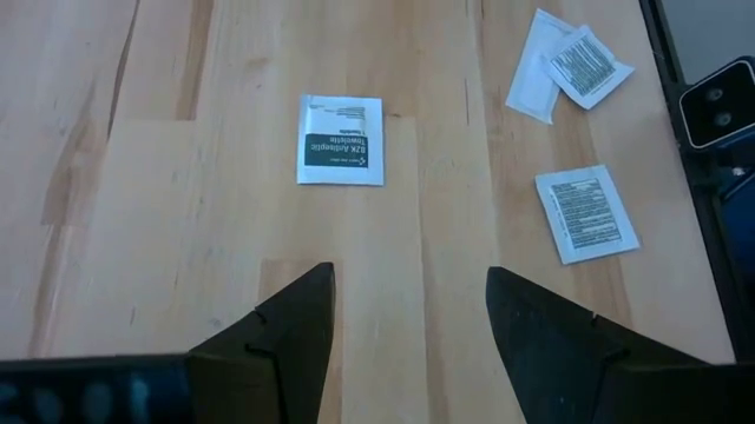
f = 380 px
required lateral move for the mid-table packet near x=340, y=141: left
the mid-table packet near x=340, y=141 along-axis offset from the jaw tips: 13 centimetres
